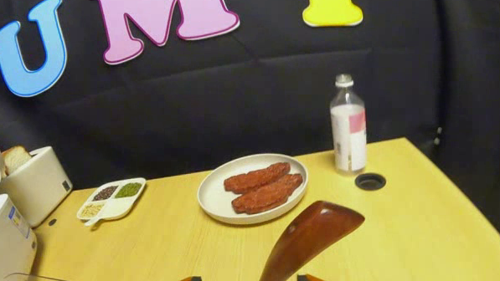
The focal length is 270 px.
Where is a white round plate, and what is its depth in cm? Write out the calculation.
Position in the image: (213, 195)
Opposite edges: (199, 204), (308, 173)
Size in the image = √((308 - 199)² + (204 - 173)²) = 113 px
True size ≈ 20.1 cm
Depth = focal length × true size / size in the image = 270 × 20.1 / 113 = 48.0 cm
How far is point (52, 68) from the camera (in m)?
0.570
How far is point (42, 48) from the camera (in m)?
0.535
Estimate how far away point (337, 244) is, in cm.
31.7
